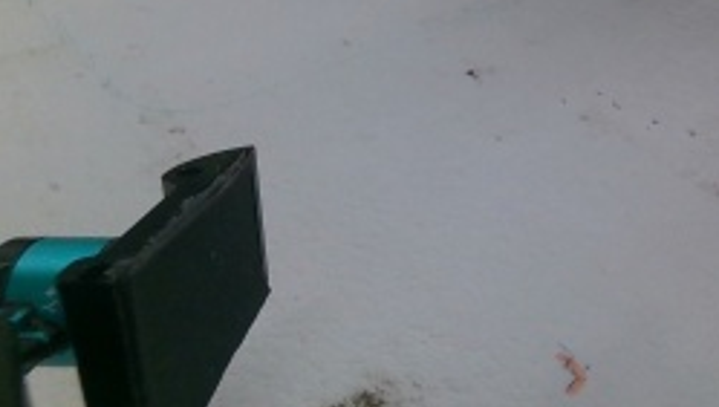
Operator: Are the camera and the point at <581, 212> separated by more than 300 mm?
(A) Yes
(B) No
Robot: B
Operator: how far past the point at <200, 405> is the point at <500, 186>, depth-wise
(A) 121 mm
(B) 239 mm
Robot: A
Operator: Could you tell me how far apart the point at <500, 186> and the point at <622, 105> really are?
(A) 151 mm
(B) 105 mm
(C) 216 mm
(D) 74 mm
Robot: D
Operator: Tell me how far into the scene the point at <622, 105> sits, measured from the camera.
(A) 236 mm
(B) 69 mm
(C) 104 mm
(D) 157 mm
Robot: A
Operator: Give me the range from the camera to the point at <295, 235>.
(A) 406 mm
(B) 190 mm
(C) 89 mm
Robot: B
